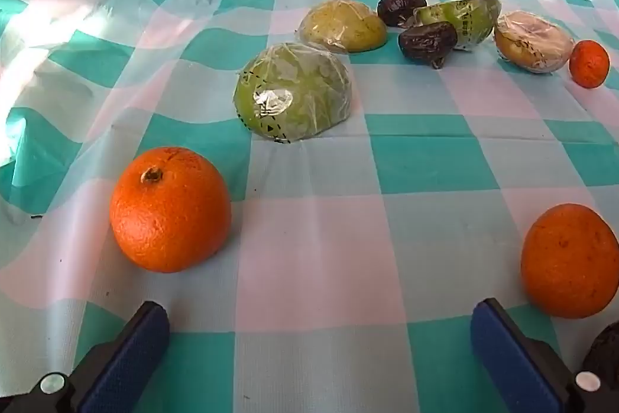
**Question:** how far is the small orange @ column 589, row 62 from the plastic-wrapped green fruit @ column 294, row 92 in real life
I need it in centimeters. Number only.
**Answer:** 22.3

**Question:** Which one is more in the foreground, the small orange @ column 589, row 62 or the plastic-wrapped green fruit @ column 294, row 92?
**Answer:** plastic-wrapped green fruit

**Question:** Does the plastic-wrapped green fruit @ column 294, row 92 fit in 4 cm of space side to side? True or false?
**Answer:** false

